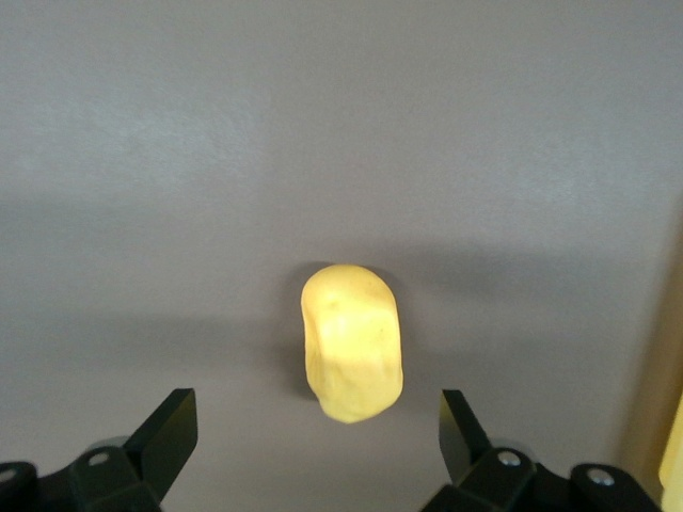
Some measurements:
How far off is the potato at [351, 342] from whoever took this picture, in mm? I'd estimate 210 millimeters.
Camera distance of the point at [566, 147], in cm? It's about 25.5 centimeters away.
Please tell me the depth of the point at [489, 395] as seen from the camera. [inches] Roughly 10.8 inches.
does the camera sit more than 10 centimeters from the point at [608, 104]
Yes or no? Yes
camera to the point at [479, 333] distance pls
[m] It's about 0.269 meters away.
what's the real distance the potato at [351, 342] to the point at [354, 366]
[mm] Around 12 millimeters, point to point.
